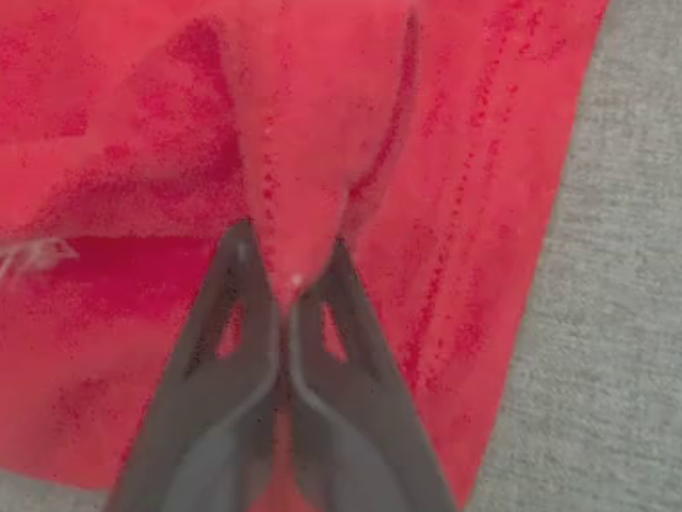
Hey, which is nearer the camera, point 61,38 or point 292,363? Looks like point 292,363.
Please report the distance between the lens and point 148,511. Estimated at 6.7 cm.
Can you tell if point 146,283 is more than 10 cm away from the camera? Yes.
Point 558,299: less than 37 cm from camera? Yes.
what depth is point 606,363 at Around 15.3 cm.
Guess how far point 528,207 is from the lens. Roughly 16.4 cm.
